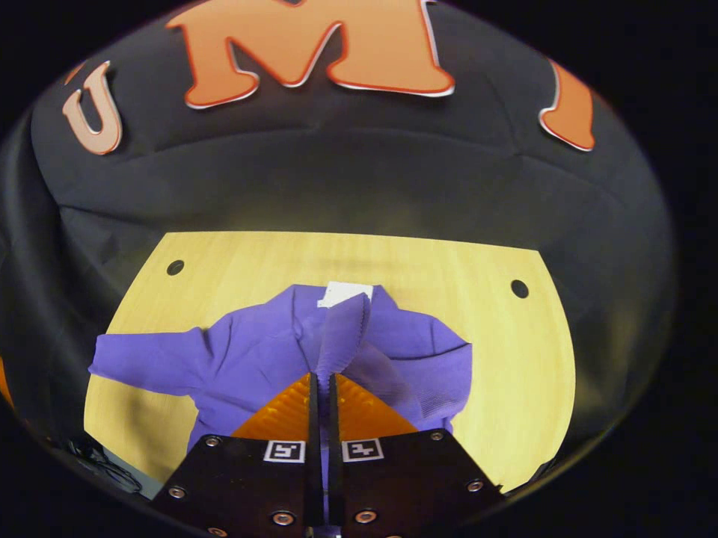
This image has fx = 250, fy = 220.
Query: Compared with the spot at x=491, y=329, is the garment @ x=268, y=351 farther from the camera?
Result: No
Query: Which of the spot at x=381, y=226 and the pale wooden desk @ x=507, y=359 is at the greater distance from the camera?
Result: The spot at x=381, y=226
Query: Looking at this photo, what's the depth of the spot at x=191, y=228 in centimetres? No need to be exact. Spell it out.
Result: Fifty-three centimetres
Query: What distance separates the spot at x=293, y=249 from the camera in centimetres? No need to be exact. Spell it out.
Result: Fifty-four centimetres
Query: So how far away from us is the spot at x=253, y=353 in this picture in centimetres? No need to be exact. Spell it out.
Result: Thirty-five centimetres
